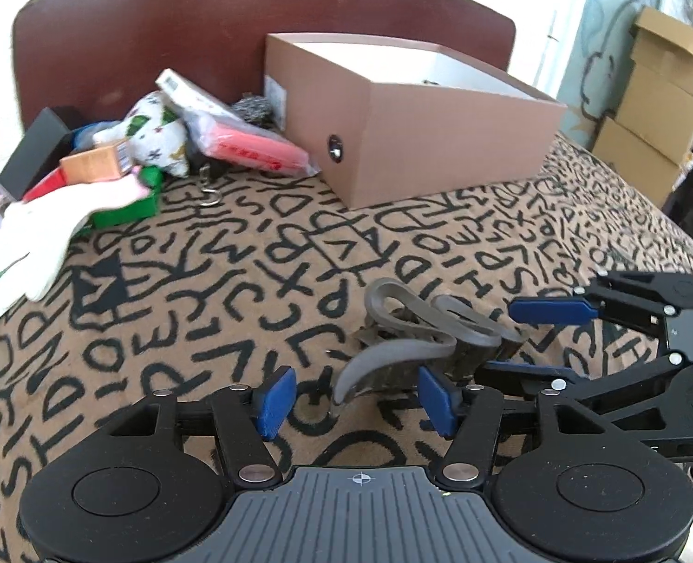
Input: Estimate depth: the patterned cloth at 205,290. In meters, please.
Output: 0.211 meters
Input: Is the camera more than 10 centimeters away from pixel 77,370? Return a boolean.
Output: true
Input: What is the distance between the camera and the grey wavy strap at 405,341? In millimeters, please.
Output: 148 millimeters
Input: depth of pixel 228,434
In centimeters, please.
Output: 7.3 centimeters
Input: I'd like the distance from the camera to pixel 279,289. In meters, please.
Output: 0.220 meters
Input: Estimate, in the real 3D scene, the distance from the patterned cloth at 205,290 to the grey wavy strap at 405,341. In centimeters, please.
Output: 13.4 centimeters
